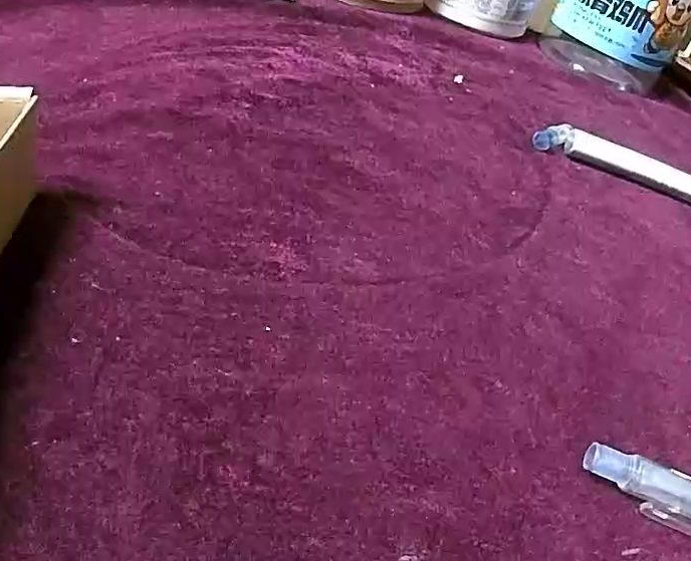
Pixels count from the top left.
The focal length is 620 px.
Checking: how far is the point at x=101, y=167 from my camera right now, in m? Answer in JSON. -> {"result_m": 0.214}
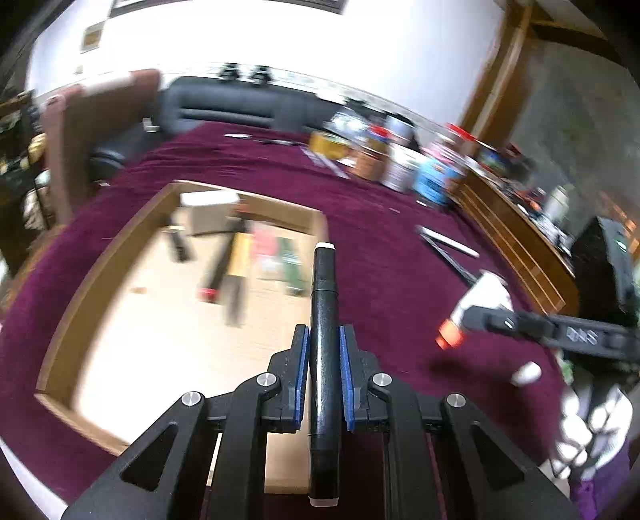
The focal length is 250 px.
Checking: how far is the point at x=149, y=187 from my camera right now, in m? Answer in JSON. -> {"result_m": 0.296}
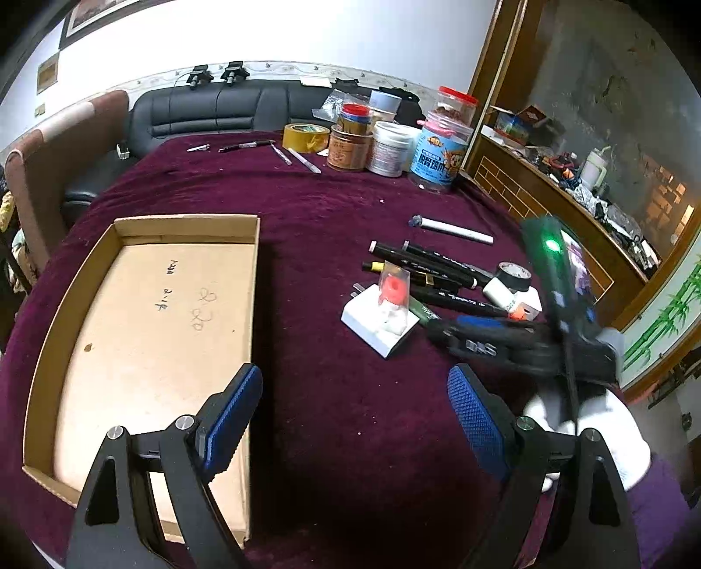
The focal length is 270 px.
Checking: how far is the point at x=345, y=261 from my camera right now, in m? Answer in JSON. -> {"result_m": 0.311}
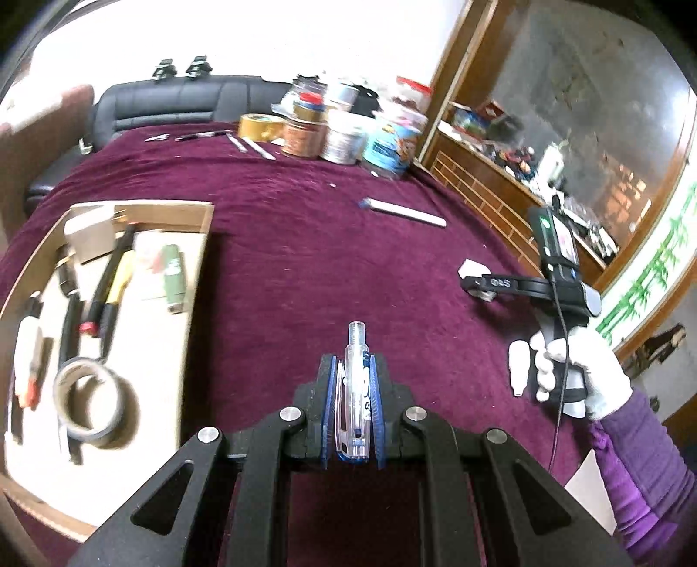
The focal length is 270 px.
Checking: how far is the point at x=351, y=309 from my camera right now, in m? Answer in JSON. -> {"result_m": 0.252}
